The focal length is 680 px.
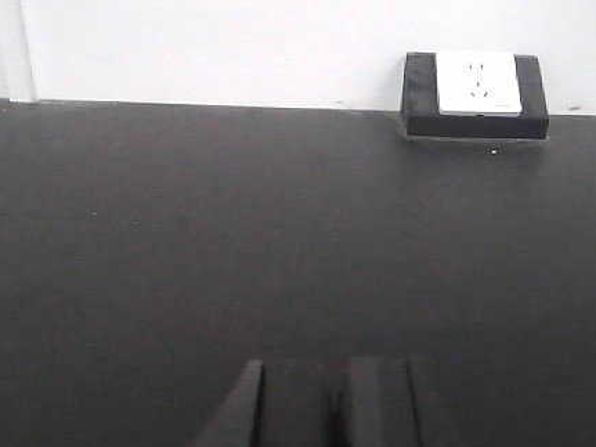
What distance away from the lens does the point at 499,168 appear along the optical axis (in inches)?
25.32

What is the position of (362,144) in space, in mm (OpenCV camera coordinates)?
(66, -81, 695)

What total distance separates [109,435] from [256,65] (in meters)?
0.534

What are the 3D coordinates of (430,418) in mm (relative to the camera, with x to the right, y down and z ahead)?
(19, 28, 97)

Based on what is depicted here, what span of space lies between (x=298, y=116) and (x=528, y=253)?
13.98 inches

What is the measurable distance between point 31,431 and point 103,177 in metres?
0.315

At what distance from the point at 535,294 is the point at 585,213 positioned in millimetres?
148

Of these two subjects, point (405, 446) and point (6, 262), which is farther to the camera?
point (6, 262)

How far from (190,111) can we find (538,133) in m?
0.385

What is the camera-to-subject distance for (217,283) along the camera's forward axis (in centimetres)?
45.5

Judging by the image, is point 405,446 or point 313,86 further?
point 313,86

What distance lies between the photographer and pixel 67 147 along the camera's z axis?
0.676 metres

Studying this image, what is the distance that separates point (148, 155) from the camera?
66.0 cm

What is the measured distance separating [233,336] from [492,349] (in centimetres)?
15.2

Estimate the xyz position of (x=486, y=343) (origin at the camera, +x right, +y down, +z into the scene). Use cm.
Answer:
(11.0, 7.1, 39.4)

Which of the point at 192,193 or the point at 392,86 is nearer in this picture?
the point at 192,193

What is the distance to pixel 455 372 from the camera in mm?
371

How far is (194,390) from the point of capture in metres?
0.358

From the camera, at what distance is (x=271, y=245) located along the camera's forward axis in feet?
1.648

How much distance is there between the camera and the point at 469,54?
0.748 meters

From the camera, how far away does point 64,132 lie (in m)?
0.717

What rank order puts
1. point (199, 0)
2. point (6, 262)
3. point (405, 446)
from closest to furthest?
1. point (405, 446)
2. point (6, 262)
3. point (199, 0)

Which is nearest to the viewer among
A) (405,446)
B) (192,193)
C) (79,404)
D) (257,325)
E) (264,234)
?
(405,446)
